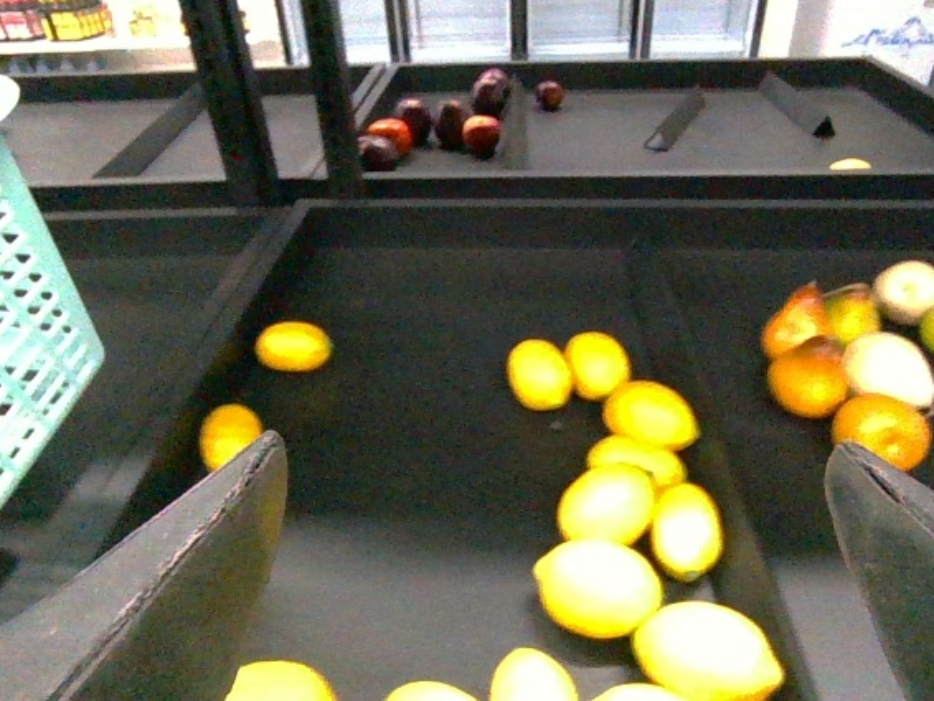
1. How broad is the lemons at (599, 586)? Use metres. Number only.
0.080
